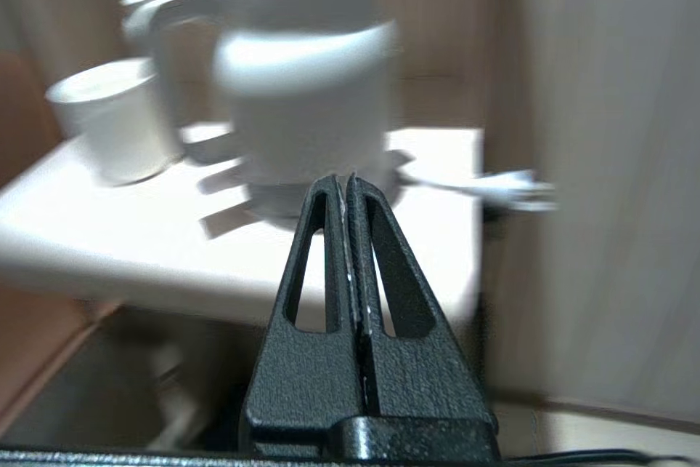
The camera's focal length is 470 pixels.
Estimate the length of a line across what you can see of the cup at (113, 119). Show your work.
Real size ≈ 13.4 cm
Opposite edges: (95, 67), (135, 182)
Size in pixels = √((135 − 95)² + (182 − 67)²) = 122 px
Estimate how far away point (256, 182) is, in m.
0.371
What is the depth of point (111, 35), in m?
0.693
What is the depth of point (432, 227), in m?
0.362
